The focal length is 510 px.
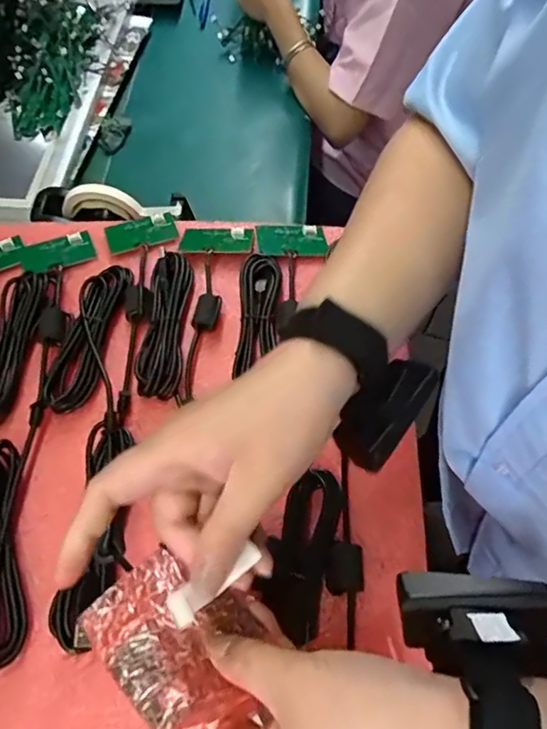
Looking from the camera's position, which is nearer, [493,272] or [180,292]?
[493,272]

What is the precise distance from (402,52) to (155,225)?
492mm

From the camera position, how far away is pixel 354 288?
29.0 cm

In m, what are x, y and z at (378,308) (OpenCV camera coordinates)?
(0.061, -0.032, 0.293)

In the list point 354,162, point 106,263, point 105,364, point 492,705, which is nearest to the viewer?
point 492,705

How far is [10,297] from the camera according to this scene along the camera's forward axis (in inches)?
18.18

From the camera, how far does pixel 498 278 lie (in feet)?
0.727

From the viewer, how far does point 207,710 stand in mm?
228

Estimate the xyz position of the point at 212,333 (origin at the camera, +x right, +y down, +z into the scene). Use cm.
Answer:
(-5.4, -2.7, 44.5)

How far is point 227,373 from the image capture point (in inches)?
17.20

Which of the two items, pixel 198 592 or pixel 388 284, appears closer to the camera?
pixel 198 592

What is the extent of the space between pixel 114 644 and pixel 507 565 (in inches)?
11.68

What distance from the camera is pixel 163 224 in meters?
0.515

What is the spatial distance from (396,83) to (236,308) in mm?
524

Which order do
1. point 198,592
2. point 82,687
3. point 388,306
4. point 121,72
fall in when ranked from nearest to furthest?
point 198,592 → point 388,306 → point 82,687 → point 121,72

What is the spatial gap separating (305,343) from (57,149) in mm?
657

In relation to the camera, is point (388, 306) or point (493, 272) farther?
point (388, 306)

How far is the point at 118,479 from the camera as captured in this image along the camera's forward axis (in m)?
0.232

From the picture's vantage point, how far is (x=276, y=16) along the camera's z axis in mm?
856

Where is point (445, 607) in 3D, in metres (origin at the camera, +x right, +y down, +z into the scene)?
(0.079, 0.112, 0.236)

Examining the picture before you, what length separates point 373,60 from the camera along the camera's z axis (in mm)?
726

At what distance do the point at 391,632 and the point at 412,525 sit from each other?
0.238 ft

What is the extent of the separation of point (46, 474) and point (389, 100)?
2.340 ft
